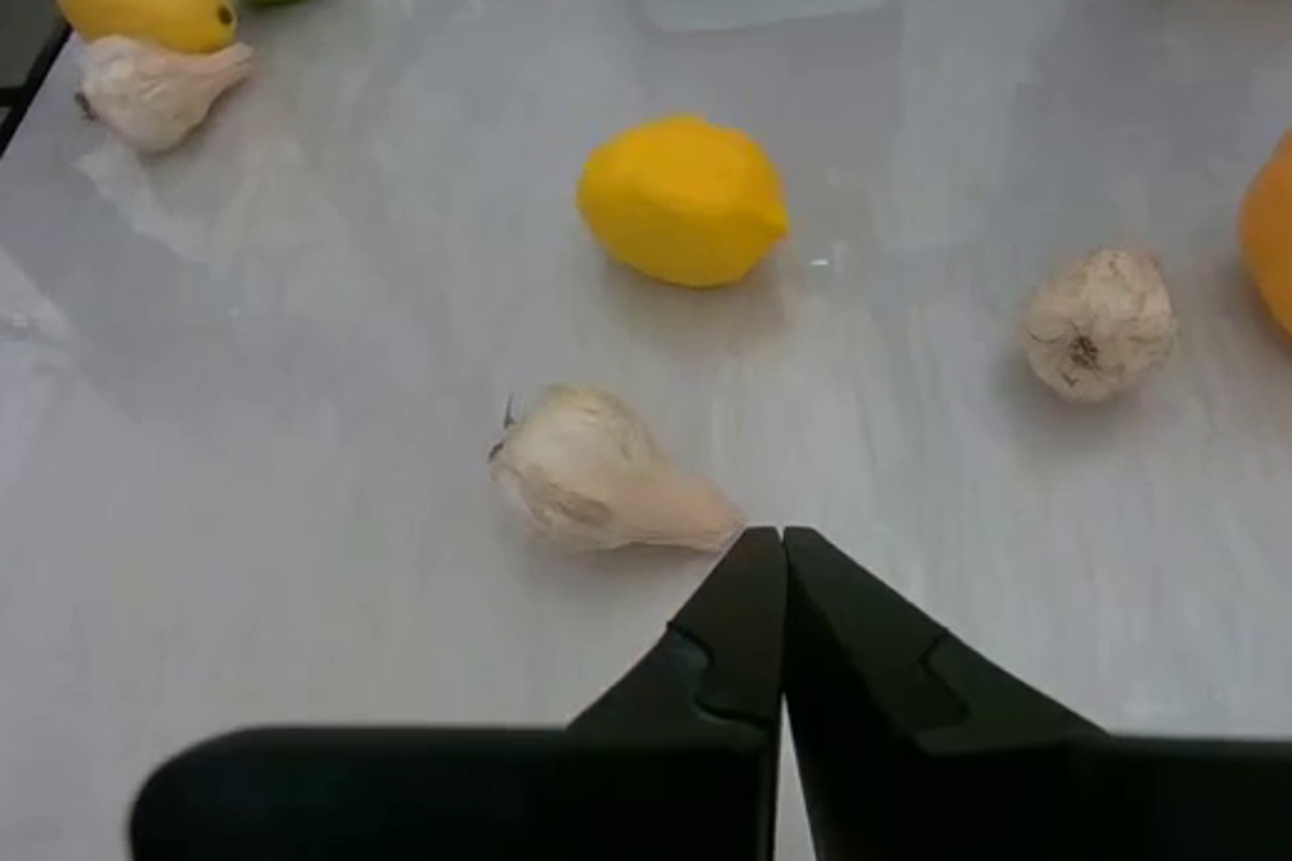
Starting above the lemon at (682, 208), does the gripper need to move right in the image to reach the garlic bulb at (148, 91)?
no

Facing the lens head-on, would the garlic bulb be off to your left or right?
right

